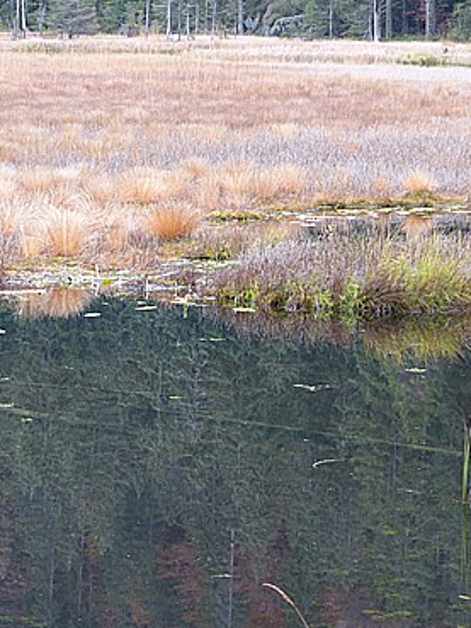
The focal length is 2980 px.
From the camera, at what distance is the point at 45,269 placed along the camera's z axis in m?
30.5

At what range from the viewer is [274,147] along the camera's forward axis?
4643 centimetres

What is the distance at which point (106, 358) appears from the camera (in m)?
23.2

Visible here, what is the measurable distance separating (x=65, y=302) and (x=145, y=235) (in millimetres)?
5832

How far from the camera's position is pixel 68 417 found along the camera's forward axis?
768 inches

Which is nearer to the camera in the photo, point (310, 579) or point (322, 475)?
point (310, 579)

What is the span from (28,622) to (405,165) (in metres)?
31.2

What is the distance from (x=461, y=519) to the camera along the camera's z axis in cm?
1553

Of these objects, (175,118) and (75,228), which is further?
(175,118)

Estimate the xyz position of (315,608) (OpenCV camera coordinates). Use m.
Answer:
(0.36, 1.32, 13.28)

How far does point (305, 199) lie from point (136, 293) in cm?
1128

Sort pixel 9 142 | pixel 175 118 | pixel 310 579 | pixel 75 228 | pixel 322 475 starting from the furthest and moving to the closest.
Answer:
pixel 175 118, pixel 9 142, pixel 75 228, pixel 322 475, pixel 310 579

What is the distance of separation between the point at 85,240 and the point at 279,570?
18.1 meters

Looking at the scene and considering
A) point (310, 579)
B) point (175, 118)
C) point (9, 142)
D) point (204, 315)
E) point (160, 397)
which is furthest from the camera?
point (175, 118)

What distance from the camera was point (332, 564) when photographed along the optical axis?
47.5 ft

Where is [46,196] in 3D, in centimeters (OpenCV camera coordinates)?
(-222, -138, 3511)

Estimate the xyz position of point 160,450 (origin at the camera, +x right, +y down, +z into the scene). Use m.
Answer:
(-0.46, 0.83, 18.14)

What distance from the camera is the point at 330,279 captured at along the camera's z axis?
89.8ft

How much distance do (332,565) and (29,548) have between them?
1536 millimetres

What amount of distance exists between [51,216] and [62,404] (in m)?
12.1

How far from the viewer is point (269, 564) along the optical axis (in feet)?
47.6

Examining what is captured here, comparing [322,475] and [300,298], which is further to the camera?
[300,298]

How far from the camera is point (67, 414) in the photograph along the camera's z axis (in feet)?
64.6
